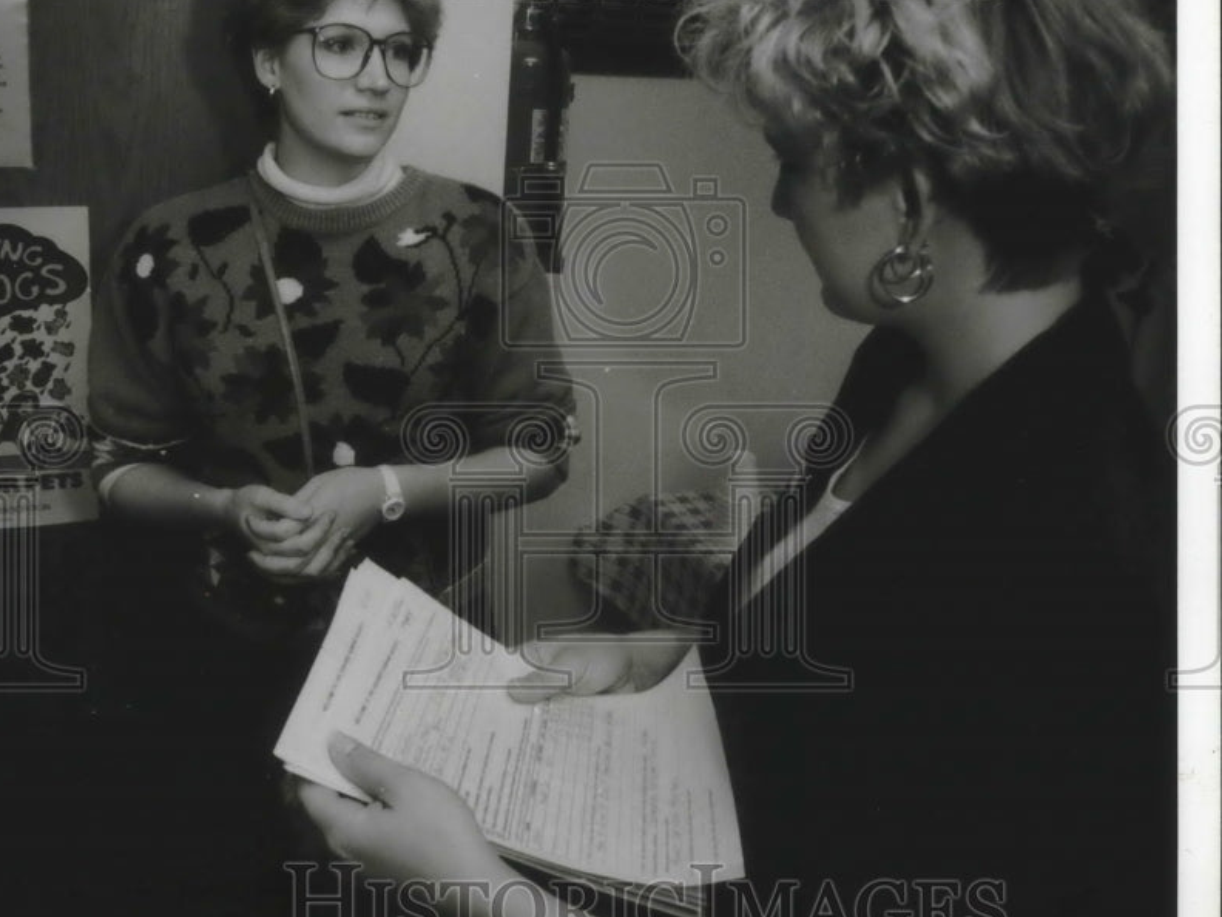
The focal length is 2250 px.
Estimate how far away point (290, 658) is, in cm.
221.0
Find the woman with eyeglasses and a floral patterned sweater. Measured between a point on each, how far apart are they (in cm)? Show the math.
Woman with eyeglasses: at (295, 448), depth ~ 219.7 cm
Floral patterned sweater: at (349, 354), depth ~ 219.3 cm
Gap across the image ~ 10.6 cm
Depth gap = 219.7 - 219.3 = 0.4 cm
Straight-line distance = sqrt(gap across the image**2 + depth gap**2) = sqrt(10.6**2 + 0.4**2) = 10.6 cm
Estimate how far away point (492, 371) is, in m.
2.210
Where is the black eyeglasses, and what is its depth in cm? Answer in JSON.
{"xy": [358, 48], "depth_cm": 218.9}
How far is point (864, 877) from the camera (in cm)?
224.0
